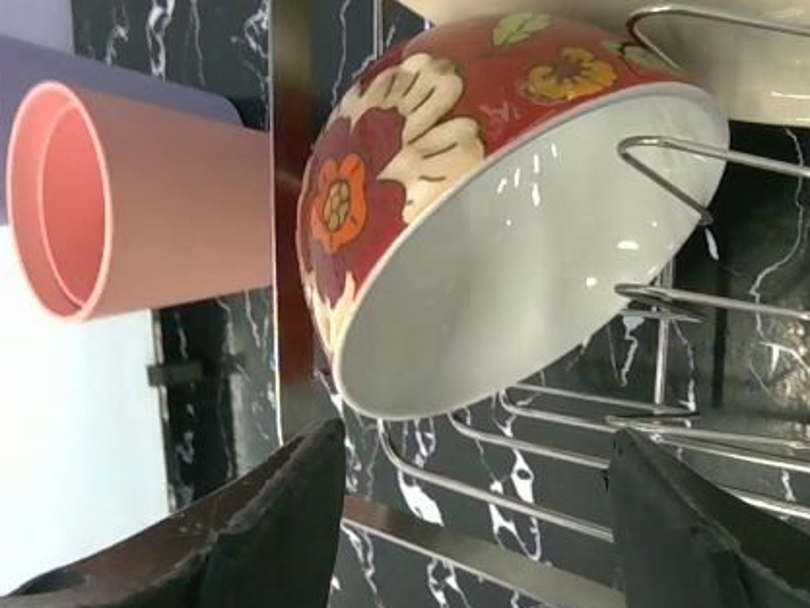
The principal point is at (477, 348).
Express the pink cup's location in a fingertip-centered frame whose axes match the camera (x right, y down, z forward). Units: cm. (-11.3, -6.9, 10.8)
